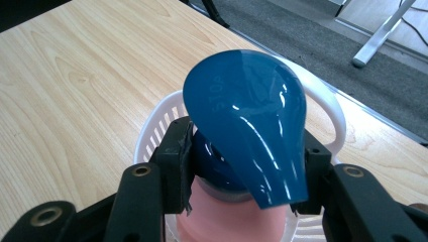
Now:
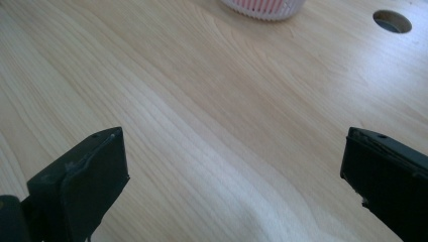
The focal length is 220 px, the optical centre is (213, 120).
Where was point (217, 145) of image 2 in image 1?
out of view
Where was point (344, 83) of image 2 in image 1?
out of view
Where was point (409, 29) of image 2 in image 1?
out of view
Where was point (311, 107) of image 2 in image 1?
out of view
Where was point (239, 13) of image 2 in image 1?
out of view
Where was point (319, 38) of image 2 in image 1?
out of view
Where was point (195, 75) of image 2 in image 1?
out of view
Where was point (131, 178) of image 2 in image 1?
out of view
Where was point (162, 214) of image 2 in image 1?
out of view
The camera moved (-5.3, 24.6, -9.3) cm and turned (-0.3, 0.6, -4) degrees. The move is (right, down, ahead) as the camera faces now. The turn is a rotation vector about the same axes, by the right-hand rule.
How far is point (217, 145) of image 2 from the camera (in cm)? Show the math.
In image 1: out of view, so can't triangulate
Estimated depth ≈ 19.1 cm
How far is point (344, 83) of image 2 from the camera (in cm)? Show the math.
In image 1: out of view, so can't triangulate
Estimated depth ≈ 23.4 cm
